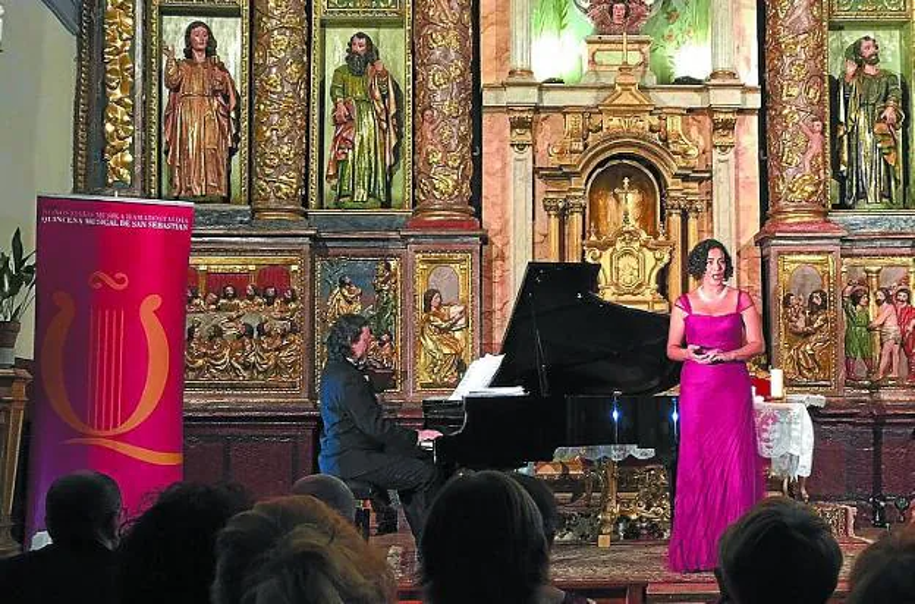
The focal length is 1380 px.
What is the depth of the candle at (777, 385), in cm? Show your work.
Opposite edges: (776, 368), (777, 399)
Physical size ~ 25.2 cm
Apparent size = sqrt((777 - 776)**2 + (399 - 368)**2) = 31 px
Depth = focal length * physical size / apparent size = 1380 * 25.2 / 31 = 1121.8 cm
